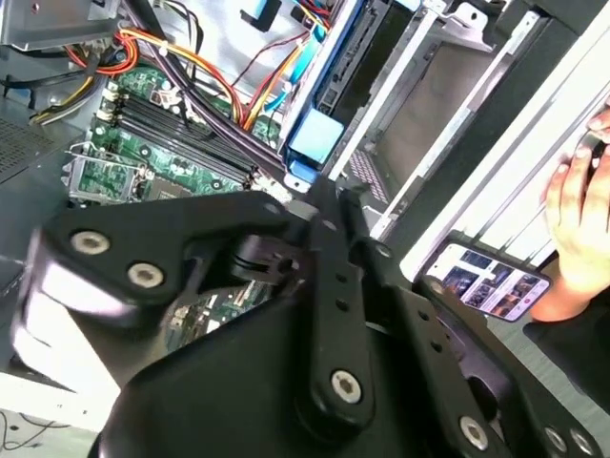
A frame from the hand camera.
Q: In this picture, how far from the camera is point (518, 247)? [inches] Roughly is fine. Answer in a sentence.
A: Looking through the camera, point (518, 247) is about 18 in away.
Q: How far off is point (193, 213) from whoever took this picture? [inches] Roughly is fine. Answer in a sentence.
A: The camera is separated from point (193, 213) by 4 in.
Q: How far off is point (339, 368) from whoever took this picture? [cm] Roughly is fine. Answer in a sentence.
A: From the viewpoint of this photo, point (339, 368) is 7 cm away.
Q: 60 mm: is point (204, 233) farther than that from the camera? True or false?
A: True
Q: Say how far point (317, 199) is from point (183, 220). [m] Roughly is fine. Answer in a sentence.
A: The vector from point (317, 199) to point (183, 220) has a length of 0.06 m.
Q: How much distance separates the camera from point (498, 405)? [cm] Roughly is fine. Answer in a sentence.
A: Point (498, 405) sits 9 cm from the camera.
